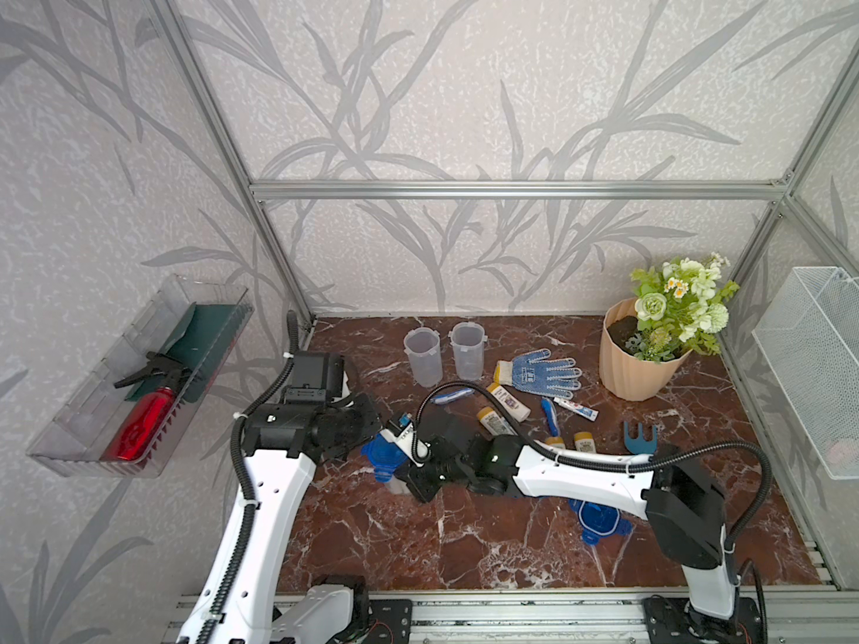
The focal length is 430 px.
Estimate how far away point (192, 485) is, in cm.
81.6
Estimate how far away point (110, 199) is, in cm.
63.9
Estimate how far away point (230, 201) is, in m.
0.922
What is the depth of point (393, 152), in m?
0.921
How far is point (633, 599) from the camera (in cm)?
79.0
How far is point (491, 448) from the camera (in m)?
0.631
